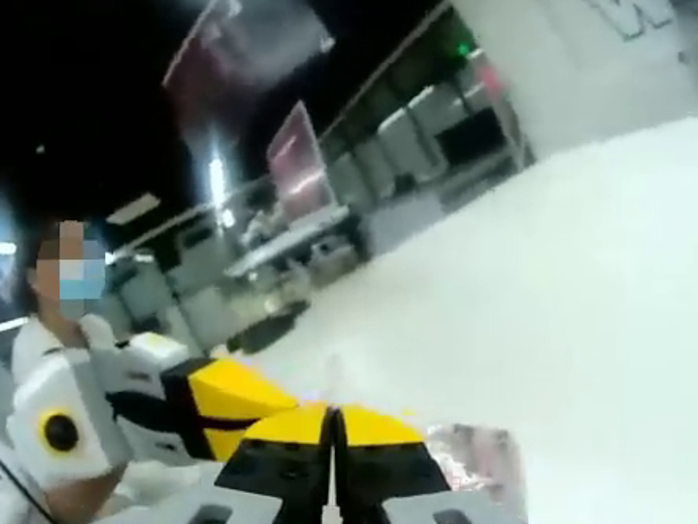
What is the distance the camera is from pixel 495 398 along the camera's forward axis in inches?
7.82

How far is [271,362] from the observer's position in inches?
17.86

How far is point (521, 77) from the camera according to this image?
218.4cm

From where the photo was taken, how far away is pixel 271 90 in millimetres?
634

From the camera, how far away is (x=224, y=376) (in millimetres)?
128

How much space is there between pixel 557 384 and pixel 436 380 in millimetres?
104

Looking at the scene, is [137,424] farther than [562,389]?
No

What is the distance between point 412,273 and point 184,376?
0.477m

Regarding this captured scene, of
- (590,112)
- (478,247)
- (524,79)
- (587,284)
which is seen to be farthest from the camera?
(524,79)

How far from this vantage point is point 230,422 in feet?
0.405

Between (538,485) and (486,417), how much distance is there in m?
0.069

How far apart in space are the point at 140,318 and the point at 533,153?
4.681 meters

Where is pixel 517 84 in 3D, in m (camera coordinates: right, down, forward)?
(1.438, -1.449, 2.231)

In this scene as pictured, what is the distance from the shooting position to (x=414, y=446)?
8.0 cm

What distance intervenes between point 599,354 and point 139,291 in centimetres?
439.7

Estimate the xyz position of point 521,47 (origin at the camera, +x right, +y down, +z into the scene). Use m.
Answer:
(1.452, -1.715, 2.046)

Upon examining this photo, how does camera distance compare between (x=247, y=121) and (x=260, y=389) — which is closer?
(x=260, y=389)

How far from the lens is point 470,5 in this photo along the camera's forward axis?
6.875ft

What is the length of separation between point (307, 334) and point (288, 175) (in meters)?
0.453

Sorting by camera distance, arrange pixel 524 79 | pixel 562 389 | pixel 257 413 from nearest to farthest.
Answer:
pixel 257 413 < pixel 562 389 < pixel 524 79

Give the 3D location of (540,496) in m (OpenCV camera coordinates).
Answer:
(0.095, 0.112, 0.111)

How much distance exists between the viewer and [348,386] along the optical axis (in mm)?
309

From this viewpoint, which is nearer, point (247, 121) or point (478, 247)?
point (478, 247)
